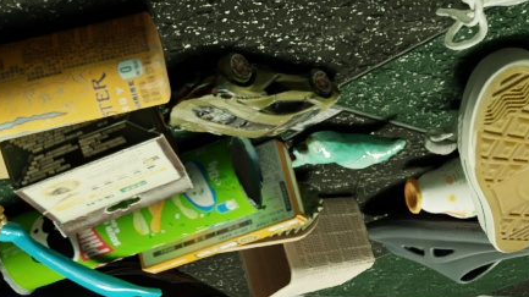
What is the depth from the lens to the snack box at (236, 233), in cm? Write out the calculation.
Edges: (140, 256), (305, 197)
Real span across the line of sight ≈ 15.4 cm
Span in the image = √((305 - 140)² + (256 - 197)²) = 175 px
Focal length ≈ 1120 px
Depth = focal length · real span / span in the image = 1120 · 15.4 / 175 = 98.6 cm
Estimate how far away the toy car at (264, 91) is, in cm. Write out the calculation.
Edges: (183, 88), (335, 104)
Real span across the line of sight ≈ 11.3 cm
Span in the image = √((335 - 183)² + (104 - 88)²) = 153 px
Depth = focal length · real span / span in the image = 1120 · 11.3 / 153 = 82.7 cm
